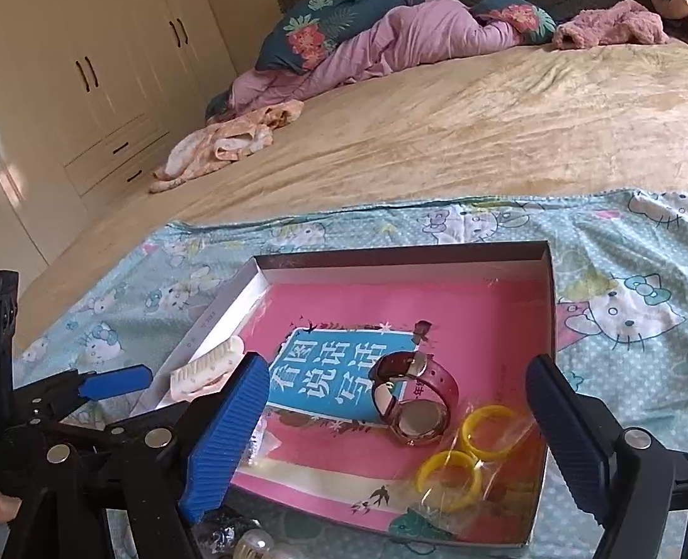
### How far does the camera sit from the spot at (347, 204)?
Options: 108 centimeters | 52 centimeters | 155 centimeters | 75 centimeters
52 centimeters

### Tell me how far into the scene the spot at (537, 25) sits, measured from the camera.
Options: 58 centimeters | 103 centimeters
103 centimeters

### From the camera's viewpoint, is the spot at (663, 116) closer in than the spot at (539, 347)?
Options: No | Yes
No

